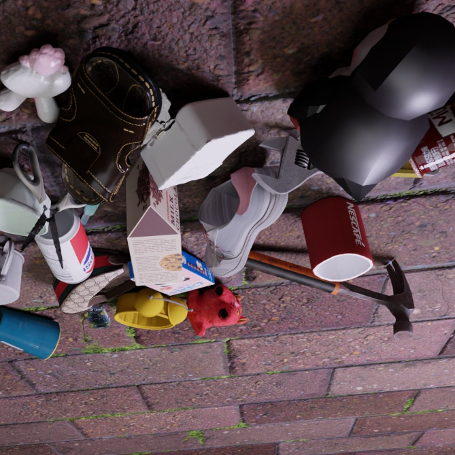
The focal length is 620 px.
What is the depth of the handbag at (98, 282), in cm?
105.8
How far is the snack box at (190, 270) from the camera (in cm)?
102.8
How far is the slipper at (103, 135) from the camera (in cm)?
68.6
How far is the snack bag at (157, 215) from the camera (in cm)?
85.8
